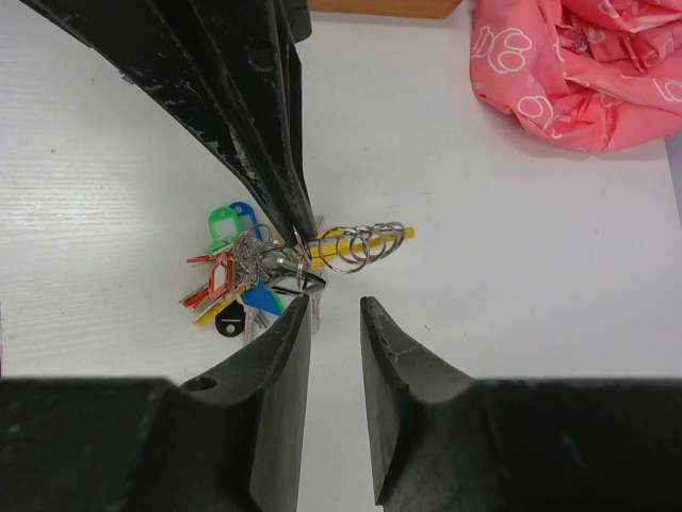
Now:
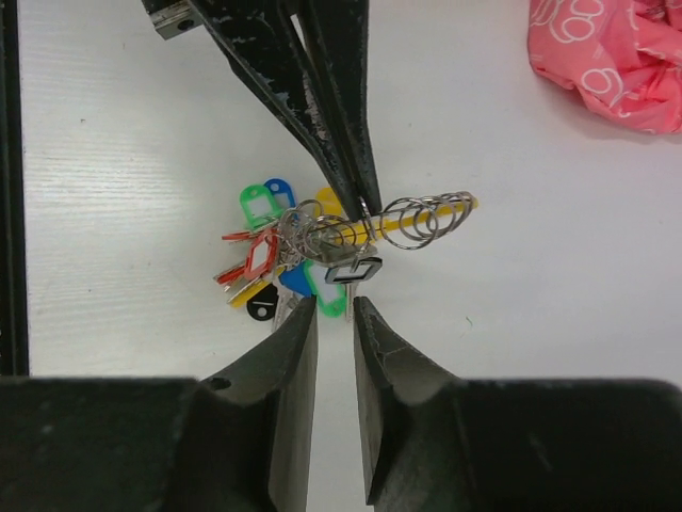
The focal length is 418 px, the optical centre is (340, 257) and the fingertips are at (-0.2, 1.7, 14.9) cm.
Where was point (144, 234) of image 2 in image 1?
[115, 257]
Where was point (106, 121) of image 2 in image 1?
[76, 151]
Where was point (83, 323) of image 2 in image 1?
[56, 345]
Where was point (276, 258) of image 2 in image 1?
[233, 279]
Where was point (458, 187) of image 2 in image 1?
[411, 205]
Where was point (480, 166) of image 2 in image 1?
[431, 185]
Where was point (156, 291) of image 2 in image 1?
[127, 312]
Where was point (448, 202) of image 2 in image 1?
[380, 231]
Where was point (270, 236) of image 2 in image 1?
[225, 260]
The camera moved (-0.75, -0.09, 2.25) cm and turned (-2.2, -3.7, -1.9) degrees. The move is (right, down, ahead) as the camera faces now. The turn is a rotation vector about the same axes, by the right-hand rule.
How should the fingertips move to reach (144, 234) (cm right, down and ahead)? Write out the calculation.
Match in image 1: (115, 257)
Lens distortion: small
With the camera's turn undone = (115, 257) rotated by (2.2, 3.7, 1.9) degrees = (149, 234)
Disparity in x = 149 − 144 = 5 px, too small to triangulate
Depth ≈ 26.9 cm
Right of the camera ≈ -12.8 cm
Down from the camera ≈ -1.5 cm
Offset = (right, down, depth) − fingertips = (-12.8, -1.5, 26.9) − (-0.2, 1.7, 14.9) = (-12.6, -3.2, 12.0) cm
Between the fingers? no
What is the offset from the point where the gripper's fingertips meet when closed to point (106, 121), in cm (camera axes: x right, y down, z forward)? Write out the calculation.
Match in image 1: (76, 151)
Lens distortion: small
With the camera's turn undone = (76, 151) rotated by (2.2, 3.7, 1.9) degrees = (114, 130)
Disparity in y = 130 − 121 = 9 px, too small to triangulate
Depth ≈ 26.7 cm
Right of the camera ≈ -15.2 cm
Down from the camera ≈ -8.8 cm
Offset = (right, down, depth) − fingertips = (-15.2, -8.8, 26.7) − (-0.2, 1.7, 14.9) = (-15.0, -10.5, 11.8) cm
Between the fingers? no
